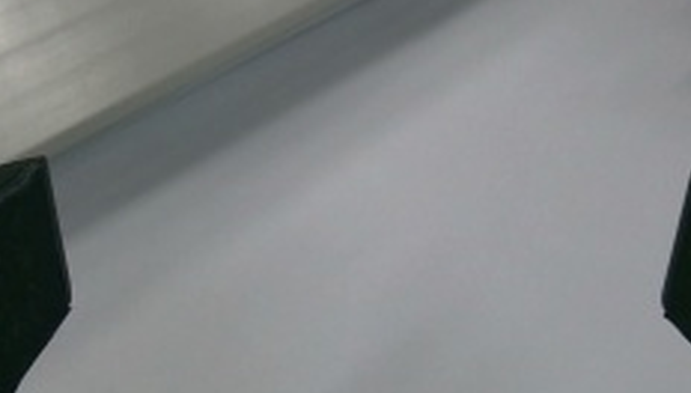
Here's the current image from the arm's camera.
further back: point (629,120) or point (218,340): point (629,120)
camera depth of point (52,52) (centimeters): 28.9
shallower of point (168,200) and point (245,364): point (245,364)
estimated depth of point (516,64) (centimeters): 31.2
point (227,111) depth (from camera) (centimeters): 28.6
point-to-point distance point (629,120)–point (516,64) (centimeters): 5.8
